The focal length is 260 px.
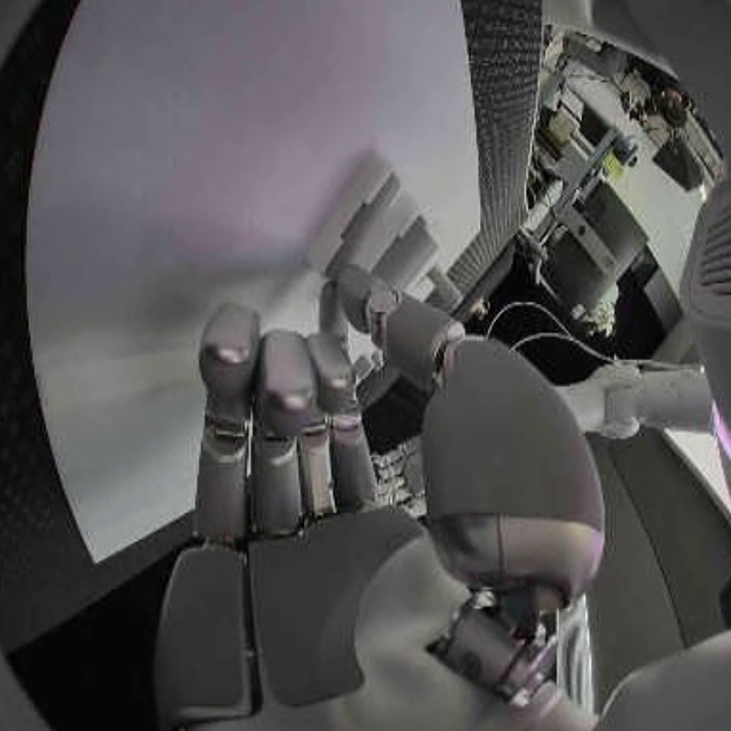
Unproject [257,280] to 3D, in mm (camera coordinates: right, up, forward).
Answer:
(-51, 32, 114)

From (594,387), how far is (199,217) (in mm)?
593

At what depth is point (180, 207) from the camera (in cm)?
6.4

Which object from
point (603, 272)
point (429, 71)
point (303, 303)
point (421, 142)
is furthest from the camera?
point (603, 272)

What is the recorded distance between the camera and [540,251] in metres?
0.945

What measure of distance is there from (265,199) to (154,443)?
0.127 metres

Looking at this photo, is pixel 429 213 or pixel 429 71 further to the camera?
pixel 429 213

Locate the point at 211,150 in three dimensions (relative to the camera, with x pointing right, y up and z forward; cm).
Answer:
(-4.7, 5.1, 5.9)

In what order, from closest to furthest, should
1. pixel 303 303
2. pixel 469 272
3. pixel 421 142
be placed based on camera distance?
pixel 421 142 → pixel 303 303 → pixel 469 272

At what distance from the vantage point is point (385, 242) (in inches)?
5.60

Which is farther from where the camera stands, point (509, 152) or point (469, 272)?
point (469, 272)

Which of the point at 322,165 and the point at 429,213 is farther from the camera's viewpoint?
the point at 429,213

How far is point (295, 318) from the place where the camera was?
16.0 cm

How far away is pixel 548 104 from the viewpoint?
74.0 cm

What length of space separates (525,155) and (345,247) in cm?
30.7

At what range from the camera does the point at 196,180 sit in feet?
0.204

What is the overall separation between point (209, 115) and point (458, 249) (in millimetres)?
315

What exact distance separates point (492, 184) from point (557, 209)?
3.324 ft

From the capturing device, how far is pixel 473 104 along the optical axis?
125 mm

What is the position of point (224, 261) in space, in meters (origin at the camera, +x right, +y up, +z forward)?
(-0.057, 0.033, 0.092)

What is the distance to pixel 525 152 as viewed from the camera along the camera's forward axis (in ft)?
0.803

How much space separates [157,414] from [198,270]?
0.073 metres

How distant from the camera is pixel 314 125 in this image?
3.04 inches
